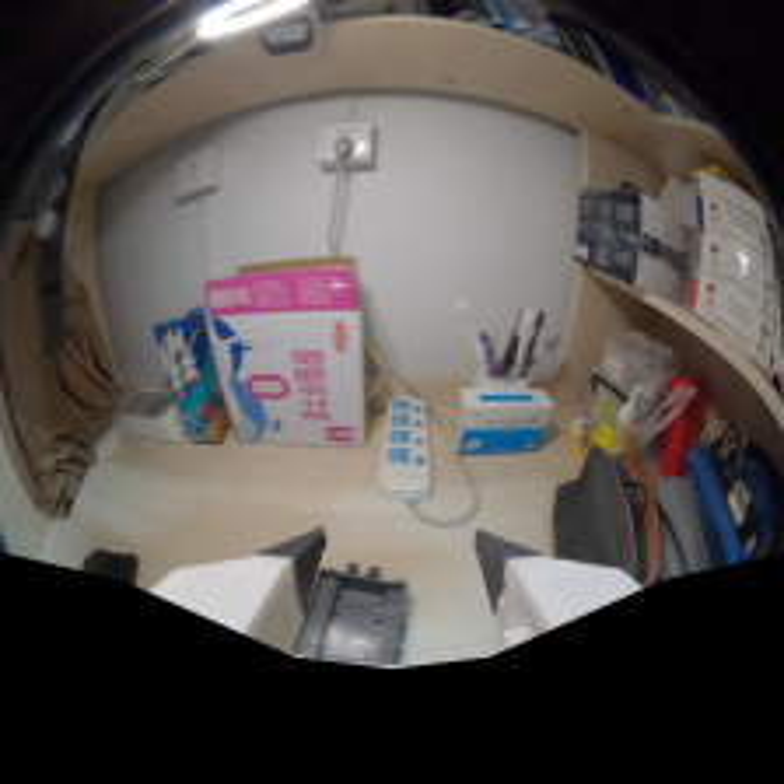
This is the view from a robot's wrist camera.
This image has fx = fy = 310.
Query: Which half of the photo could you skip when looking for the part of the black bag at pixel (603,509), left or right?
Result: left
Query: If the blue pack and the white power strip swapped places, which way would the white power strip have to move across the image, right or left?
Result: left
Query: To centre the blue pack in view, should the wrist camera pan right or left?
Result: left
